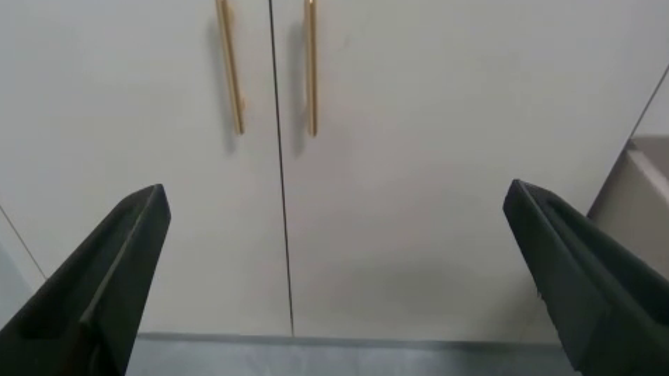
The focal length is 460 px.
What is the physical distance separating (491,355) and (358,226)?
0.469 m

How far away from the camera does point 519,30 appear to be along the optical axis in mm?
459

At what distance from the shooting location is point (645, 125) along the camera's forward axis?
0.539 metres

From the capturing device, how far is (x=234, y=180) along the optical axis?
0.565 m

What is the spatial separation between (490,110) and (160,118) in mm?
363

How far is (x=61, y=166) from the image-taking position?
0.542 m

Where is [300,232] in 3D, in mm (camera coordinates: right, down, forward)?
(-48, 61, 630)

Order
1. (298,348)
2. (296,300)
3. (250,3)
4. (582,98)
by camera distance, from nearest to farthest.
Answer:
(250,3) → (582,98) → (296,300) → (298,348)

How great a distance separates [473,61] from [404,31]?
0.259 ft

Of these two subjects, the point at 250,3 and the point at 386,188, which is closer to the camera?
the point at 250,3

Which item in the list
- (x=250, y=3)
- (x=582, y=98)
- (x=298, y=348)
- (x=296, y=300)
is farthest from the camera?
(x=298, y=348)

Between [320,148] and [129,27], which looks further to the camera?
[320,148]

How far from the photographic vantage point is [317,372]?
84.8 centimetres

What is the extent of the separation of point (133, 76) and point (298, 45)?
0.174m

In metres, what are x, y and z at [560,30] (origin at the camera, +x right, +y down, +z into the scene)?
(0.214, -0.150, 0.461)

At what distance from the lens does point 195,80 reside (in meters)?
0.477

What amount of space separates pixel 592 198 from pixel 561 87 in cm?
18.4

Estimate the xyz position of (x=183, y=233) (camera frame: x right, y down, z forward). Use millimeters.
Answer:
(-211, 63, 622)

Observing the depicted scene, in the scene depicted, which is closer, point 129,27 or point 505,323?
point 129,27

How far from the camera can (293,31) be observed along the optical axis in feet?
1.469

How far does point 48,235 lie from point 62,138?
7.08 inches

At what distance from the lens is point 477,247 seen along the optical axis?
2.173ft

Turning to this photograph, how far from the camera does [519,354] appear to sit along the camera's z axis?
90.1 cm
